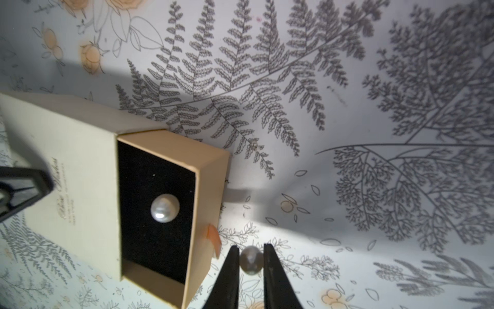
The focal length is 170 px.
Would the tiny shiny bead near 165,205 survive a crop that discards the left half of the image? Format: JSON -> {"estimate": "no"}
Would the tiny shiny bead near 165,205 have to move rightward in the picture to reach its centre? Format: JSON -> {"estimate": "yes"}
